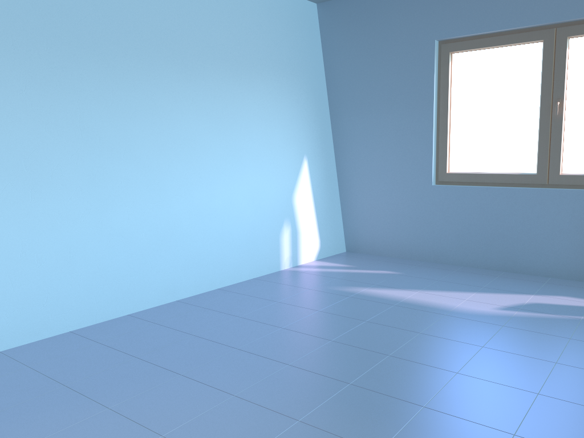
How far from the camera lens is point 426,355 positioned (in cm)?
260

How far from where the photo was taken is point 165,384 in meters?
2.33

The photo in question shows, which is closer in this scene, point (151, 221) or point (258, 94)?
point (151, 221)

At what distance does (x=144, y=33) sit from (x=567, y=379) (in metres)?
3.20

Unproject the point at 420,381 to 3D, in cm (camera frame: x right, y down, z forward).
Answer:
(59, 74, 232)

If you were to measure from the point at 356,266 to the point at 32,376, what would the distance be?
112 inches

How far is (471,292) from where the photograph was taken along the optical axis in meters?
3.70

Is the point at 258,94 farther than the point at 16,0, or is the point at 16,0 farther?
the point at 258,94

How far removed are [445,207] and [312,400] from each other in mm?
2827

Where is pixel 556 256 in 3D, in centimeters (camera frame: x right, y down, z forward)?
(210, 30, 402)

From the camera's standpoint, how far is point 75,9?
3.03 m

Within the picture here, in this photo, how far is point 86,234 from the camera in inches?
121

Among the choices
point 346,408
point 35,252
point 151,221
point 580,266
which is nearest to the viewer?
point 346,408

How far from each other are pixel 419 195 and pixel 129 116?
2657mm

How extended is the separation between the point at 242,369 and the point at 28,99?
1866 mm

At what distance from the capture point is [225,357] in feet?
8.58

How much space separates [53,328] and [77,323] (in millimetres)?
141

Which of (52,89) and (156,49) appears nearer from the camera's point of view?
(52,89)

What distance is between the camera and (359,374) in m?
2.39

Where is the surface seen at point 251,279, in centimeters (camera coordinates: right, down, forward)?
(-33, 50, 417)

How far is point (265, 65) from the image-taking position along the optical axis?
439 cm

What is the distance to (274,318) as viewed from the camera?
321 cm

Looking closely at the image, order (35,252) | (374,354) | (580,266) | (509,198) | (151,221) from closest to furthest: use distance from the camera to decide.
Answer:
(374,354)
(35,252)
(151,221)
(580,266)
(509,198)
